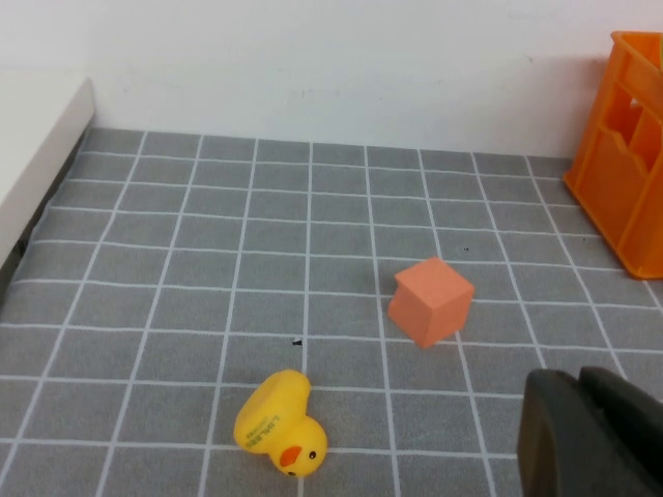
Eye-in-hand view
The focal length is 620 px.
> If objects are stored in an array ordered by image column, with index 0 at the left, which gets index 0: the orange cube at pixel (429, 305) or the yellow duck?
The yellow duck.
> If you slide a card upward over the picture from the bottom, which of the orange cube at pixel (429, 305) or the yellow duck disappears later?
The orange cube.
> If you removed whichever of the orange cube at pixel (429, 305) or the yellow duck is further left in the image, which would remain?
The orange cube.
